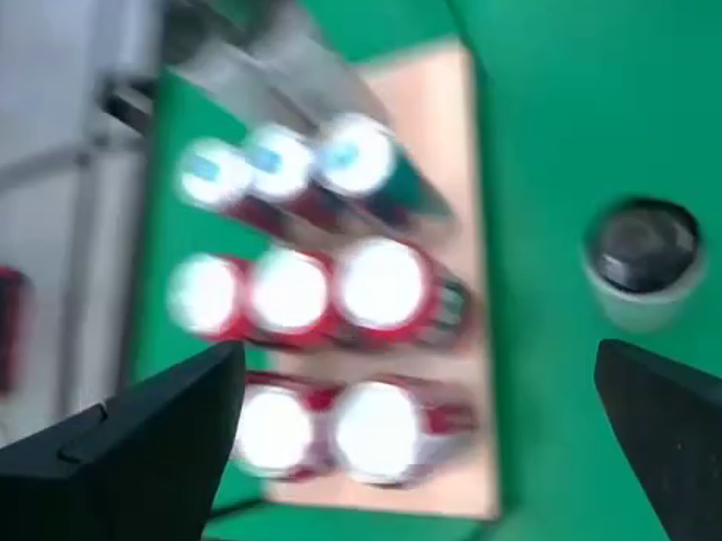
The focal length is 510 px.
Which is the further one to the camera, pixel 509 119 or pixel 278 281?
pixel 509 119

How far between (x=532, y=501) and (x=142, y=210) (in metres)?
0.506

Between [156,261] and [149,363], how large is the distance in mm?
113

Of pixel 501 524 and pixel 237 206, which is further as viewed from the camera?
pixel 501 524

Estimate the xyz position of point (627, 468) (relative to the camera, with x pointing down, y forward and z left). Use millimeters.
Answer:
(144, 362, -194)

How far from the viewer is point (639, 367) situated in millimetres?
90

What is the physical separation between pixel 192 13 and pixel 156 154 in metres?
0.300

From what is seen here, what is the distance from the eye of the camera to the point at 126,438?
6.5cm

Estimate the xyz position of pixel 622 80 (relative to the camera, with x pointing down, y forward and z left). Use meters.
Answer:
(-0.158, 0.416, -0.218)

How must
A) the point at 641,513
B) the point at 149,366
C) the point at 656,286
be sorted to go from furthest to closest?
the point at 149,366
the point at 641,513
the point at 656,286

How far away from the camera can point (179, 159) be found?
1.940ft

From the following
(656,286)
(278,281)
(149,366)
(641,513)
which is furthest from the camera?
(149,366)

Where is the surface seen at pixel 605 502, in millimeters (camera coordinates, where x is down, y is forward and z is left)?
(170, 363, -178)

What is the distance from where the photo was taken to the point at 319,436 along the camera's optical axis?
29.2cm

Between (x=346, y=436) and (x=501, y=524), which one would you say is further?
(x=501, y=524)

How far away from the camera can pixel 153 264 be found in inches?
22.71

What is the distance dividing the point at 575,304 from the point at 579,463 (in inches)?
4.72

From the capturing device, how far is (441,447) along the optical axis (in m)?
0.307

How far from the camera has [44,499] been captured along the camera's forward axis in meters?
0.051

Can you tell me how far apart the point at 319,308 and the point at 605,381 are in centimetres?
20.5

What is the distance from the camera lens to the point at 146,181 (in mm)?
605

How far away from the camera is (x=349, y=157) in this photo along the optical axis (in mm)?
298

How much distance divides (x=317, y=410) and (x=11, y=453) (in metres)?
0.247
